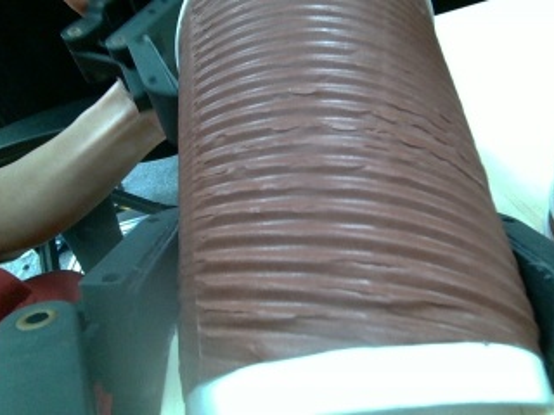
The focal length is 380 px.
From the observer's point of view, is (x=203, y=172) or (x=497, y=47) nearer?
(x=203, y=172)

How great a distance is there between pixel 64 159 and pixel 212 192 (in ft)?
0.90

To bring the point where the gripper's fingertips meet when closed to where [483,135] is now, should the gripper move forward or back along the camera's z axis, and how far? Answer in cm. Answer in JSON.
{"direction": "forward", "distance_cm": 13.9}

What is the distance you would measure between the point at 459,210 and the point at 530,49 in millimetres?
363

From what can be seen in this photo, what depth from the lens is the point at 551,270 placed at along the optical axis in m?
0.06

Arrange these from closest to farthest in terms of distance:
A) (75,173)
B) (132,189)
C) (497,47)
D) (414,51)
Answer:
(414,51)
(75,173)
(497,47)
(132,189)

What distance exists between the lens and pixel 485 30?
1.266 feet

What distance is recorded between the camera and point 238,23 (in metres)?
0.07

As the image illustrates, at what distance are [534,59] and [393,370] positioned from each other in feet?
1.20

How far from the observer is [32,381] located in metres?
0.05

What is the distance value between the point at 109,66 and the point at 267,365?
0.445 feet

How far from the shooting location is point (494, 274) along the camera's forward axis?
0.06m

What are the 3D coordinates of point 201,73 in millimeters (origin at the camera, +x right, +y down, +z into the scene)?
(-15, -26, 73)

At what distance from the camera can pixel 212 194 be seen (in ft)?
0.21

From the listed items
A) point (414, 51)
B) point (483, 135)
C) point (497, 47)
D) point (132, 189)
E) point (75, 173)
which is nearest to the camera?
point (414, 51)

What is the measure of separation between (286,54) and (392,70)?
0.061 feet

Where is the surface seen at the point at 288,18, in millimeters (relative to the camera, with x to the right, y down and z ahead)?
(2, -34, 67)

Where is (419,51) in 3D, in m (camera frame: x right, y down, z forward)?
(0.028, -0.031, 0.072)

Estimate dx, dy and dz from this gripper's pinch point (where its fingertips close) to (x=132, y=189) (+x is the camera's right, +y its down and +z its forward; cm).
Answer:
(-49.0, -6.6, 115.1)

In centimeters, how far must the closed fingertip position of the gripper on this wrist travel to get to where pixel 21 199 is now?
28.8

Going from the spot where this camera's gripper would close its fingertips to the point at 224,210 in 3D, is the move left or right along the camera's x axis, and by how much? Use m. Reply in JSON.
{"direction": "left", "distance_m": 0.022}

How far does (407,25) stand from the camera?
2.88 inches

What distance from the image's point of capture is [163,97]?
113mm

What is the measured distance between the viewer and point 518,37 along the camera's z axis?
13.89 inches

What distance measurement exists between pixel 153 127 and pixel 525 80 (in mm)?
292

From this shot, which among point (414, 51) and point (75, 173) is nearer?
point (414, 51)
